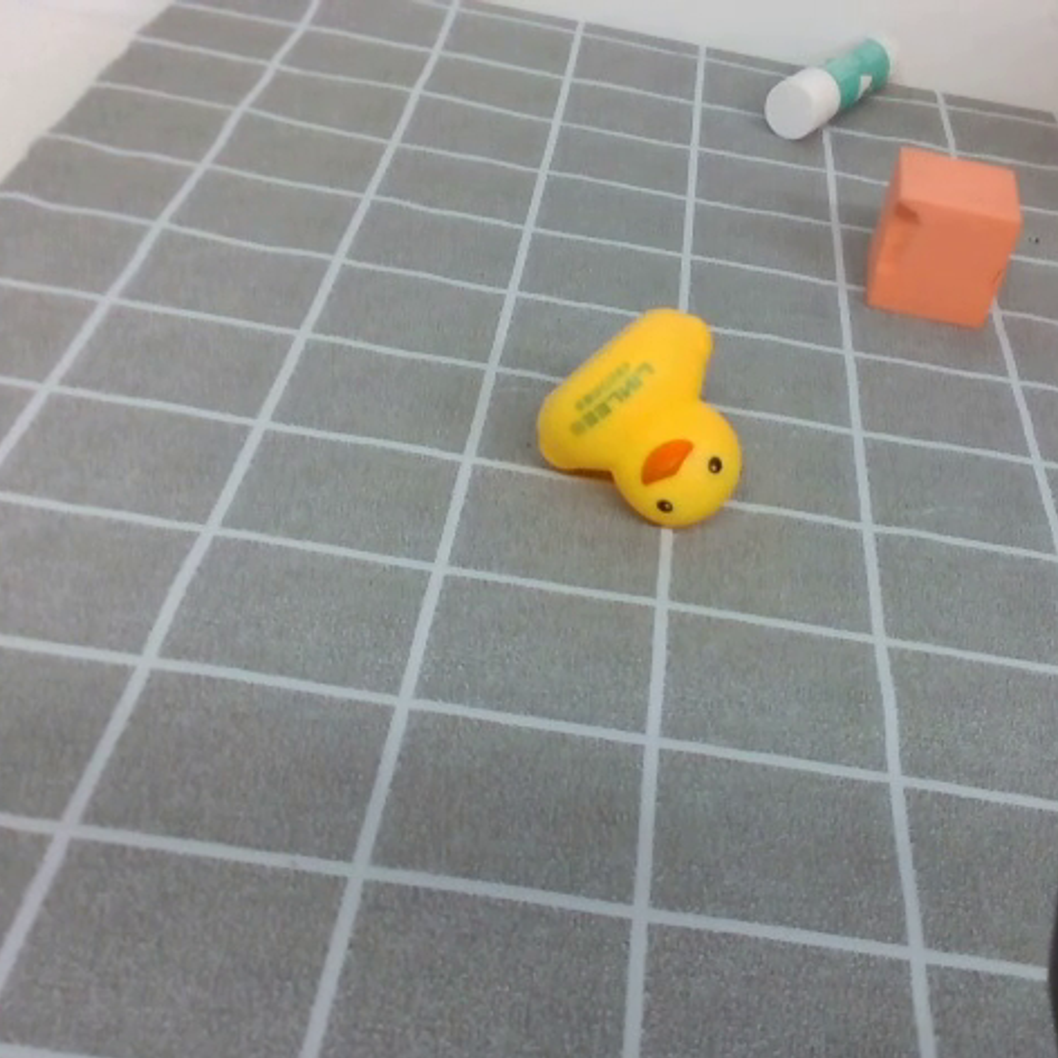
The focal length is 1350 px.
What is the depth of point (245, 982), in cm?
21.0
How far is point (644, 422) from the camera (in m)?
0.292
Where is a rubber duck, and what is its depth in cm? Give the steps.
Position in the image: (642, 418)
Opposite edges: (611, 342), (660, 526)
Size in pixels = sqrt((660 - 611)^2 + (526 - 342)^2) = 190 px
True size ≈ 4.2 cm
Distance = focal length * true size / size in pixels = 1350 * 4.2 / 190 = 29.8 cm
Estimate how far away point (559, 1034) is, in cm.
21.2
